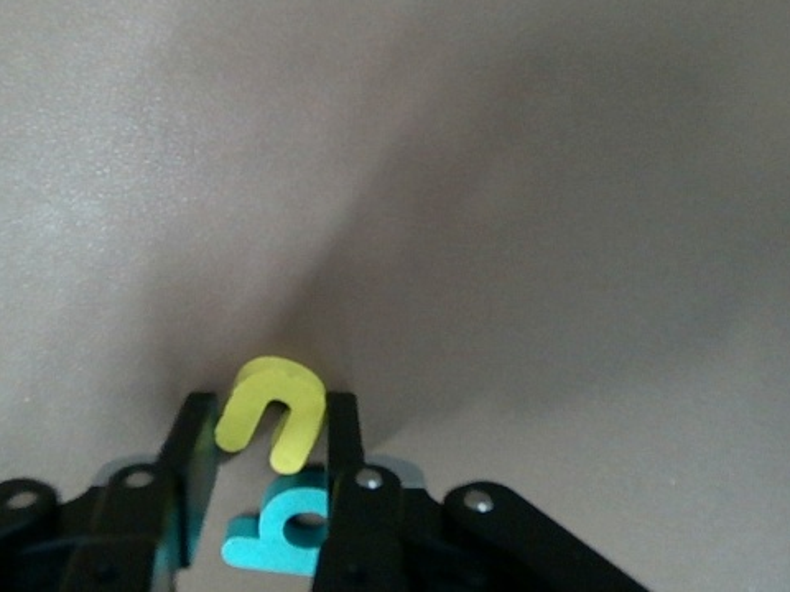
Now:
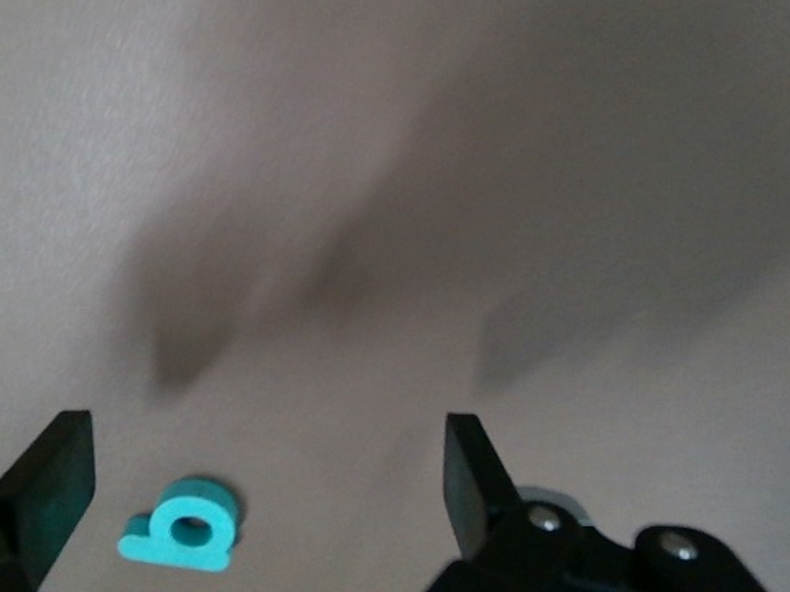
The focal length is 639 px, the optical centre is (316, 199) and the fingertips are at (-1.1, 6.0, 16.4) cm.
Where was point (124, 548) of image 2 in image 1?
[228, 553]
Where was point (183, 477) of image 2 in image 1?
[290, 472]
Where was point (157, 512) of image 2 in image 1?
[268, 508]
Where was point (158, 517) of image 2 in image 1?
[270, 513]
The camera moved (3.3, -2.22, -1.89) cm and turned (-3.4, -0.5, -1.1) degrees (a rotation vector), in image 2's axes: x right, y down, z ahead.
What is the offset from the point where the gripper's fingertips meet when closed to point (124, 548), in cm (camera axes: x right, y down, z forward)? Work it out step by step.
Same point in image 1: (228, 553)
Lens distortion: small
Corrected for the turn = (228, 553) rotated by (3.4, 0.5, 1.1) degrees = (230, 503)
Disparity in x = 230 - 124 = 106 px
Pixels from centre = 230 - 316 = -86 px
Depth = (focal length · move right - pixels from centre · move ahead) / disparity = (639 · 3.3 - (-86) · (-1.89)) / 106 = (2108.7 - 162.54) / 106 = 1946.16 / 106 = 18.4 cm
Right of the camera ≈ -5.6 cm
Down from the camera ≈ 10.2 cm
From the fingertips = (right, down, depth) - fingertips = (-5.6, 10.2, 18.4) - (-1.1, 6.0, 16.4) = (-4.5, 4.2, 2.0) cm
Would closing now pinch that exact spot? no
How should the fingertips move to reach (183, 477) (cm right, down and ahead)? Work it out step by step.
Same point in image 1: (290, 472)
Lens distortion: small
Corrected for the turn = (290, 472) rotated by (3.4, 0.5, 1.1) degrees = (291, 428)
Disparity in x = 291 - 183 = 108 px
Pixels from centre = 291 - 316 = -25 px
Depth = (focal length · move right - pixels from centre · move ahead) / disparity = (639 · 3.3 - (-25) · (-1.89)) / 108 = (2108.7 - 47.25) / 108 = 2061.45 / 108 = 19.1 cm
Right of the camera = (x - centre x) · depth / focal length = (183 - 316) · 19.1 / 639 = -4.0 cm
Down from the camera = (y - centre y) · depth / focal length = (477 - 199) · 19.1 / 639 = 8.3 cm
From the fingertips = (right, down, depth) - fingertips = (-4.0, 8.3, 19.1) - (-1.1, 6.0, 16.4) = (-2.9, 2.3, 2.7) cm
Would closing now pinch that exact spot? no
